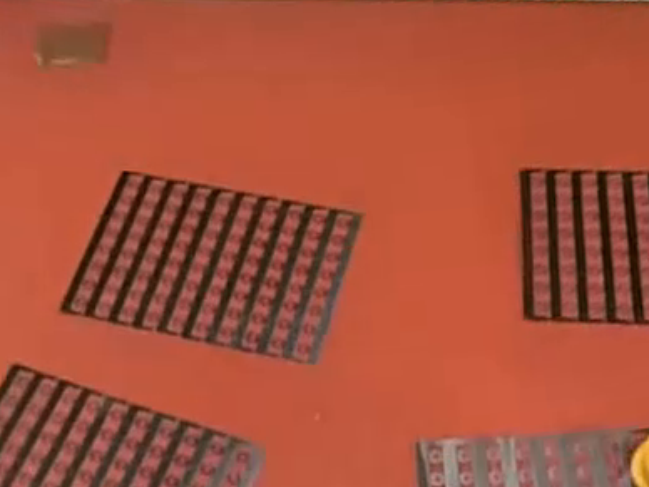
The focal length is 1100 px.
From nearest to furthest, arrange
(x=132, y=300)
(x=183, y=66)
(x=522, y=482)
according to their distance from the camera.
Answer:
(x=522, y=482) < (x=132, y=300) < (x=183, y=66)

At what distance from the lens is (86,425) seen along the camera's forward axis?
326mm

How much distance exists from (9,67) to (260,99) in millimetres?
95

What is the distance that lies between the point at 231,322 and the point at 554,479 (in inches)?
4.20

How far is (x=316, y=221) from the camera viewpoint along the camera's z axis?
357 mm

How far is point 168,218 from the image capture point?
1.189 feet

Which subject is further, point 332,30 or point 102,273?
point 332,30

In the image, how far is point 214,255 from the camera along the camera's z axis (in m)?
0.353

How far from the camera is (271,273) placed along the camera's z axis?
0.348m

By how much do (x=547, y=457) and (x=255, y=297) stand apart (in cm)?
10.1

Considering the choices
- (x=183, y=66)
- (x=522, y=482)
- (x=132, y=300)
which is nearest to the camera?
(x=522, y=482)

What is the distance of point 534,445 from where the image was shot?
30.7 cm

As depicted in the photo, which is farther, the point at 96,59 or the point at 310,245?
the point at 96,59

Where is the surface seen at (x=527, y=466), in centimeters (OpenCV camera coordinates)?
(5.6, 6.1, 30.5)

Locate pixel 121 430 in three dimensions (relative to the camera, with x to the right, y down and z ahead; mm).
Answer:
(-59, 55, 323)

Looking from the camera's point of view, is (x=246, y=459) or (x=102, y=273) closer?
(x=246, y=459)

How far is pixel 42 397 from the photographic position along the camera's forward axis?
33.2cm

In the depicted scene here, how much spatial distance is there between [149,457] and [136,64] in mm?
154

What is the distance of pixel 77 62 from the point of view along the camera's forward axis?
0.405m

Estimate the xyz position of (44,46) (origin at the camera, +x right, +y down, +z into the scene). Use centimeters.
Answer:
(-10.5, -7.4, 41.0)

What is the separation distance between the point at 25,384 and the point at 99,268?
1.72 inches

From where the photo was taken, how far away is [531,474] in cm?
30.5

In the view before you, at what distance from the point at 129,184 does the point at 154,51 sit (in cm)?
6.2
